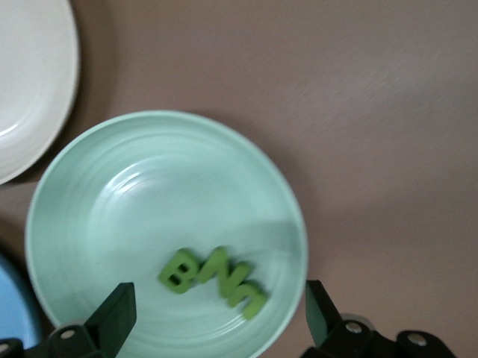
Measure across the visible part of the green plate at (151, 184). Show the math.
Actual size: about 19.5 cm
Edges: (26, 234), (305, 234)
Size in pixels = 305 - 26 = 279 px
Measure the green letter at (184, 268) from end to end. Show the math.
Actual size: about 3.1 cm
Edges: (168, 288), (194, 257)
Size in pixels = sqrt((194 - 168)^2 + (288 - 257)^2) = 40 px
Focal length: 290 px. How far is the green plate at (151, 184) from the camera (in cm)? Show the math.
Distance = focal length * actual size / size in pixels = 290 * 19.5 / 279 = 20.3 cm
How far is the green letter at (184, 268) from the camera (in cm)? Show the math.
Distance = focal length * actual size / size in pixels = 290 * 3.1 / 40 = 22.5 cm
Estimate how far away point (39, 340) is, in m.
0.22
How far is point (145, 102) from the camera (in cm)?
21.4
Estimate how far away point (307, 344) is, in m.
0.23
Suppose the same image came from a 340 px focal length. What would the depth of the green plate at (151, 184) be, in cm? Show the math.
Distance = focal length * actual size / size in pixels = 340 * 19.5 / 279 = 23.8 cm
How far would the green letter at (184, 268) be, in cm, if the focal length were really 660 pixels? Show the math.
Distance = focal length * actual size / size in pixels = 660 * 3.1 / 40 = 51.1 cm
